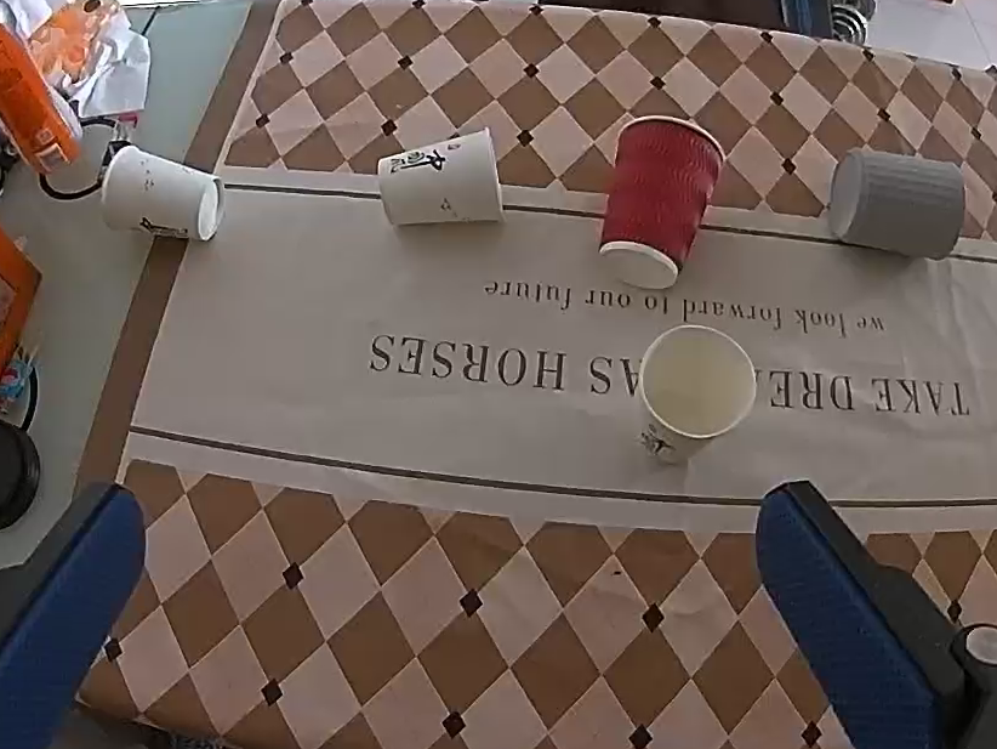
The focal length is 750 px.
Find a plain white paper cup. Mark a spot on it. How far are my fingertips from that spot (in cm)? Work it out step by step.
Where the fingertips would meet: at (443, 463), depth ≈ 13.1 cm
Plain white paper cup: at (158, 209), depth ≈ 57.7 cm
Ahead = object depth - fingertip depth = 57.7 - 13.1 = 44.6 cm
Right of the fingertips ≈ -23.4 cm
Down from the fingertips ≈ -8.3 cm
Straight-line distance = √(ahead² + right² + down²) = √(44.6² + (-23.4)² + (-8.3)²) = 51.0 cm
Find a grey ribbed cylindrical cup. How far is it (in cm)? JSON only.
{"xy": [896, 203], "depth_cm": 52.0}
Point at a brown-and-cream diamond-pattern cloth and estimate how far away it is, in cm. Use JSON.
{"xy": [562, 611], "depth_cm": 45.5}
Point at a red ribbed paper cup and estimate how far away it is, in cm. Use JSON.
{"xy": [660, 199], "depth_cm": 53.3}
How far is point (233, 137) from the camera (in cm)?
67.5
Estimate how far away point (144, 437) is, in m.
0.530
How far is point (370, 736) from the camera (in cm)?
41.6
